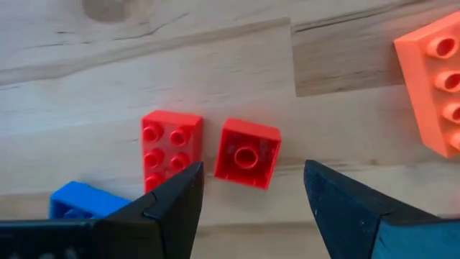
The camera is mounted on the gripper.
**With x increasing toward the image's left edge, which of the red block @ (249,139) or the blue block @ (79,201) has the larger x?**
the blue block

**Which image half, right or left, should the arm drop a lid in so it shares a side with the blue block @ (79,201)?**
left

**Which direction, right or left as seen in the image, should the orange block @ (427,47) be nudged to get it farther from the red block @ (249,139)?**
right

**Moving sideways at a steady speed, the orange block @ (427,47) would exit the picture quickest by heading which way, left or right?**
right

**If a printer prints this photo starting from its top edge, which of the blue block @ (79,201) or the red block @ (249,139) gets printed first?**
the red block

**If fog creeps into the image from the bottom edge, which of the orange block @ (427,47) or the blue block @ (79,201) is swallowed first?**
the blue block

